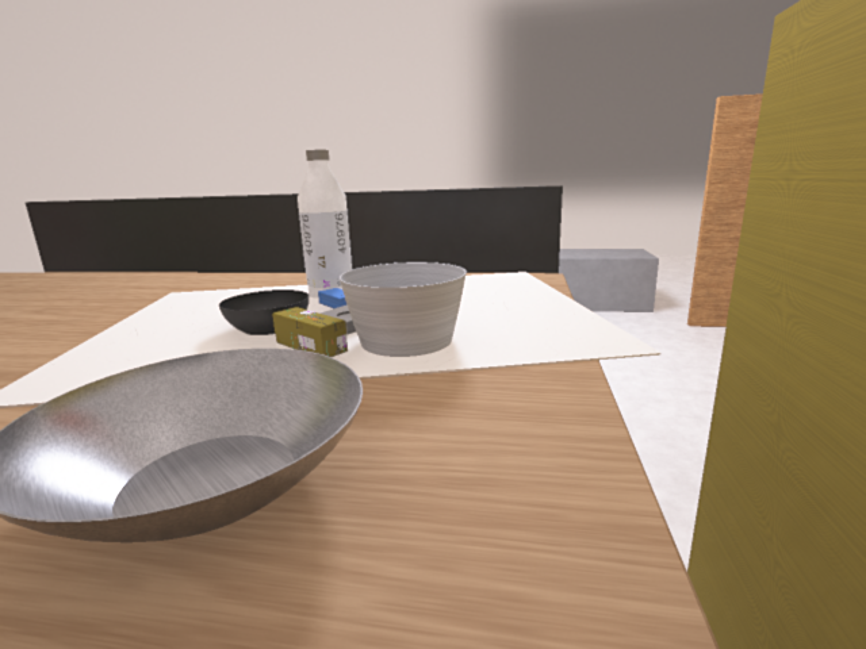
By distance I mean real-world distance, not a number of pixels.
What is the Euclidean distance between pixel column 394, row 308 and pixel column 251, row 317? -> 17 cm
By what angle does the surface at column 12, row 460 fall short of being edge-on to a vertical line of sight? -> 36 deg
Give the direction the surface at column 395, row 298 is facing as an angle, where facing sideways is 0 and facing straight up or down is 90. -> 10 deg
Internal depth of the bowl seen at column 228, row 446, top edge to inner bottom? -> 4 cm
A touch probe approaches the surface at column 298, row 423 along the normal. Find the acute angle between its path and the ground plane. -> 51 deg
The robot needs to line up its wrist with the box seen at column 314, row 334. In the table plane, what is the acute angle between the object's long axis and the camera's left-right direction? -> 41 deg
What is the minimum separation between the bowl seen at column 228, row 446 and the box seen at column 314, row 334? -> 9 cm
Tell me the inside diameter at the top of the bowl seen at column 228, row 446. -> 17 cm
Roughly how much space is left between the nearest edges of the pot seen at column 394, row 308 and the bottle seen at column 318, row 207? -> 16 cm
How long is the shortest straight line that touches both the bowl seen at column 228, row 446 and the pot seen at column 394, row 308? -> 10 cm
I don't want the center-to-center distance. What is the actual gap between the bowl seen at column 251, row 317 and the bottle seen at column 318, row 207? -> 9 cm
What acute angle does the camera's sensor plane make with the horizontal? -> 73 deg
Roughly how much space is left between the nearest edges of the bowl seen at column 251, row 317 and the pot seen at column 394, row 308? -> 7 cm
